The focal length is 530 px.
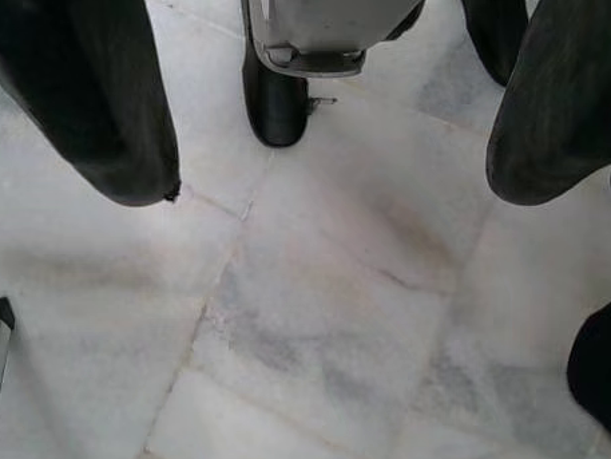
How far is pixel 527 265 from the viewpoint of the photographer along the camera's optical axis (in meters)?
0.67

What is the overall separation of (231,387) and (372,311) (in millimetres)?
192

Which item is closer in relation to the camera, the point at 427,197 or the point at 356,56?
the point at 356,56

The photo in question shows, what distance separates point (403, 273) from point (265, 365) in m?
0.20

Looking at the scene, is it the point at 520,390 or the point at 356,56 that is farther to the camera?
the point at 520,390

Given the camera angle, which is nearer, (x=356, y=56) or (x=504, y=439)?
(x=356, y=56)

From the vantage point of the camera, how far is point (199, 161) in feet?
2.04

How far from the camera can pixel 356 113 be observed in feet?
2.08

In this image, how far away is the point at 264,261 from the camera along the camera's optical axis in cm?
63.6

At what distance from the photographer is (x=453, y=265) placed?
2.150 feet

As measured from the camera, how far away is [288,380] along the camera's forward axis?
0.65 m

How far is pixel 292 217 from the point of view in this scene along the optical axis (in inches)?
25.01

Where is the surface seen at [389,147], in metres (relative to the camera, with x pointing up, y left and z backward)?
(0.097, -0.101, -0.638)

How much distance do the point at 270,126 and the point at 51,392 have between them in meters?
0.40

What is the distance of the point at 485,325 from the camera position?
0.67 meters

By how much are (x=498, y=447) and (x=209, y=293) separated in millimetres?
422

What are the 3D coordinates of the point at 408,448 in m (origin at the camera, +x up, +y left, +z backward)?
(-0.278, -0.131, -0.667)

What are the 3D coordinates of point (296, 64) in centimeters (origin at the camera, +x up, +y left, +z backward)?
(10.8, 0.6, -35.4)

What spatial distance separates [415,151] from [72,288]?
43.0cm

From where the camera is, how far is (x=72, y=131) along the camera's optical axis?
72 mm

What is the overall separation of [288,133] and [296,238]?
12.4 centimetres
